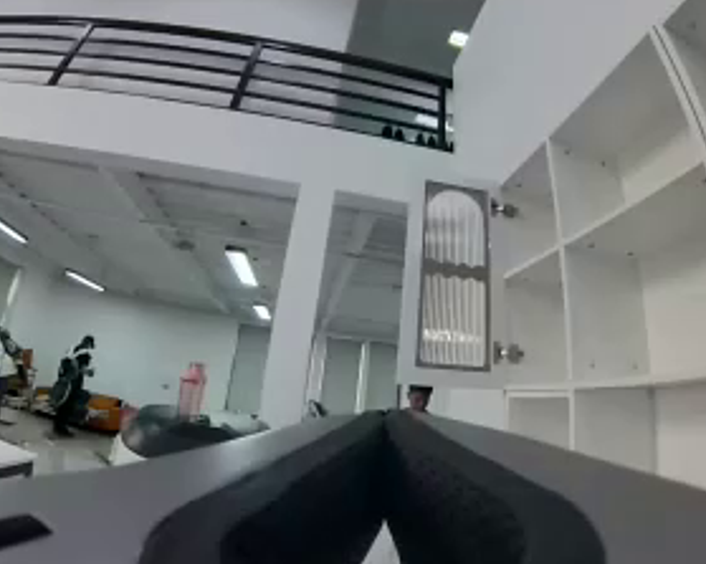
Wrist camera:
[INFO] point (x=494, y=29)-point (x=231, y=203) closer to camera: Point (x=494, y=29)
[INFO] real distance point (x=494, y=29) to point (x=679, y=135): 1.70 m
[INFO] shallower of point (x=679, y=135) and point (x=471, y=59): Point (x=679, y=135)
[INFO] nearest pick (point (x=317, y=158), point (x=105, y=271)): Point (x=317, y=158)
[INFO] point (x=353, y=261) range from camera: 3.67 m
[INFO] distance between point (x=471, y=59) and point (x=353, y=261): 2.10 m
